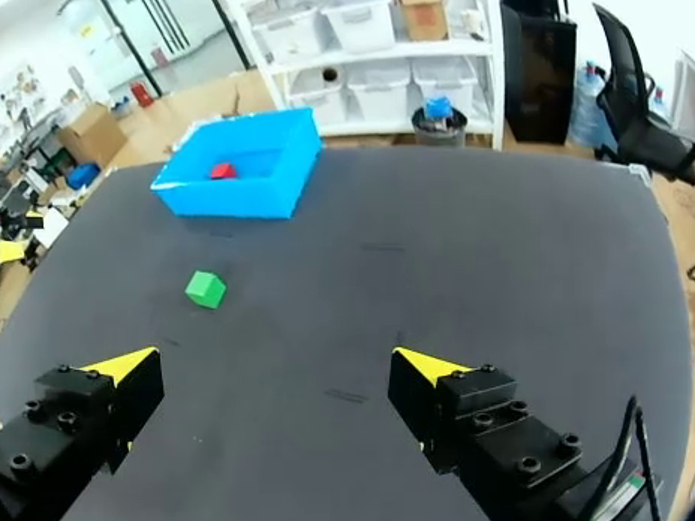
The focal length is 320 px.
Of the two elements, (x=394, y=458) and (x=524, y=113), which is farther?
(x=524, y=113)

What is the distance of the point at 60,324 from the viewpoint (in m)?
0.370

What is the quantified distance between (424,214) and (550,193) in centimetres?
17.2

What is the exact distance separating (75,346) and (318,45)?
1.402 meters

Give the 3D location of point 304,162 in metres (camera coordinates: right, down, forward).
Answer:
(-0.056, -0.135, 0.418)

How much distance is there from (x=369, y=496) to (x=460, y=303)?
18.8cm

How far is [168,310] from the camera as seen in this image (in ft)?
1.147

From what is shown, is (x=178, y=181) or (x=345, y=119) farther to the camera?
(x=345, y=119)

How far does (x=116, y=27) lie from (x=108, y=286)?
4454 millimetres

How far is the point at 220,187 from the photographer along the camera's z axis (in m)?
0.369

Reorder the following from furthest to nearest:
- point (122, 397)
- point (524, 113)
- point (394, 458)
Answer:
point (524, 113) → point (394, 458) → point (122, 397)

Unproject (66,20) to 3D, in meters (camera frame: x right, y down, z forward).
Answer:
(-3.817, -3.505, 2.110)

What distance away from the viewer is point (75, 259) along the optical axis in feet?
1.521

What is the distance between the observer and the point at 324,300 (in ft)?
1.049

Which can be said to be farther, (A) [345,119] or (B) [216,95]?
(B) [216,95]

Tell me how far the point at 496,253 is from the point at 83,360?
55.1cm

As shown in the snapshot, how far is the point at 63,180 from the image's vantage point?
255.7 centimetres

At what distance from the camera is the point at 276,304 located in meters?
0.327

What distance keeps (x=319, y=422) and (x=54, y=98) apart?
5336 mm

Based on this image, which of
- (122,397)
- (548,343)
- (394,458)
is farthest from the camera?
(548,343)

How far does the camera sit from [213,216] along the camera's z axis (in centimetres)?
43.5

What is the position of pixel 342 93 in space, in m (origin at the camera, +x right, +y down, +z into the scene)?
(0.001, -0.817, 1.409)

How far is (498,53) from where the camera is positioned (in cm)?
100.3
